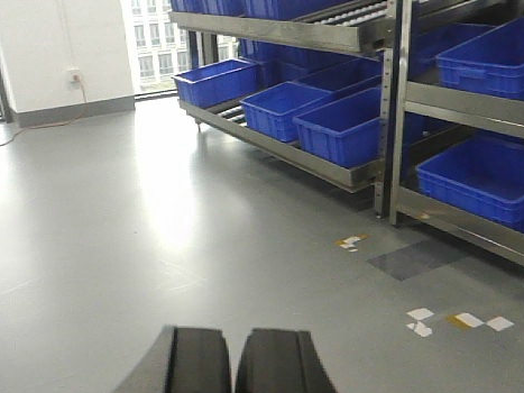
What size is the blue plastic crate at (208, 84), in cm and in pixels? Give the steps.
Real size: about 48.1 cm
Edges: (179, 94), (257, 70)
Size in the image = sqrt((257 - 179)^2 + (94 - 70)^2) = 82 px
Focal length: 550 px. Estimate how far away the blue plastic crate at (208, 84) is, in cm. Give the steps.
Depth = focal length * real size / size in the image = 550 * 48.1 / 82 = 322.6 cm
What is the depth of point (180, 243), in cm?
218.3
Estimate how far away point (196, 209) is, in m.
2.459
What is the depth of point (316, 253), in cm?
204.0
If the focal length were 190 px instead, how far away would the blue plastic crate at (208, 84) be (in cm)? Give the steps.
Depth = focal length * real size / size in the image = 190 * 48.1 / 82 = 111.5 cm
